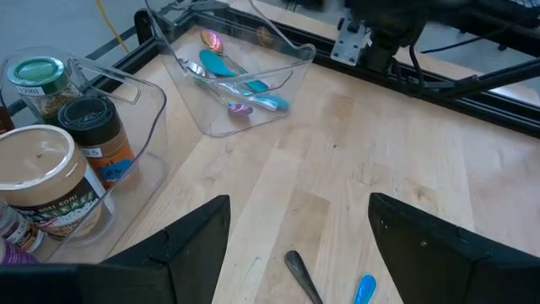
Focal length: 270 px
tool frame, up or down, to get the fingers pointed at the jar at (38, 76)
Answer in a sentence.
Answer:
In the gripper frame, the vertical direction toward the jar at (38, 76) is up.
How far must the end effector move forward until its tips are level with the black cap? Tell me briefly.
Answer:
Still 134 millimeters.
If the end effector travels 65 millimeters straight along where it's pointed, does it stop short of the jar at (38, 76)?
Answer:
yes
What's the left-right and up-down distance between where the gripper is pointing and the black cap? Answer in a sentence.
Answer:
Move 170 millimeters left and 5 millimeters up to align with the black cap.
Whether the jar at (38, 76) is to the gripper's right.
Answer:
no
